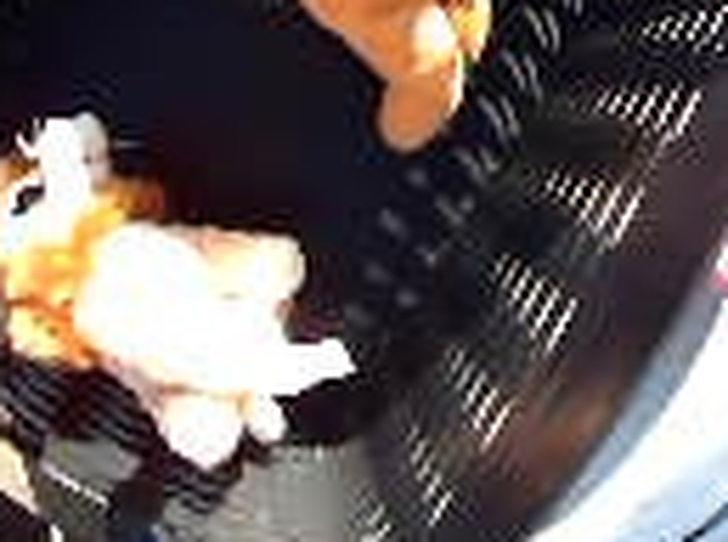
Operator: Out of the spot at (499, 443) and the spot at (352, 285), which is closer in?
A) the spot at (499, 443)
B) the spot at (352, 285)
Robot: A
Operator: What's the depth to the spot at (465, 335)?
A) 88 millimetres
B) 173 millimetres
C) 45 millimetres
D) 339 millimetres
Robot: B
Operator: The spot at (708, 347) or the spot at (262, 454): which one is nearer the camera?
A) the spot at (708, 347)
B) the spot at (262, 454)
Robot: B
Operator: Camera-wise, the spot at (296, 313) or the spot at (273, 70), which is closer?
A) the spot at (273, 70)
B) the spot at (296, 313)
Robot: A
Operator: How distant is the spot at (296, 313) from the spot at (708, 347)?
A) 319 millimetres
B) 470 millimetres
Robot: A
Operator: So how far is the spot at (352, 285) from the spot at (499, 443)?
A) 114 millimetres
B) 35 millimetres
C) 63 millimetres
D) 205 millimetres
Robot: A
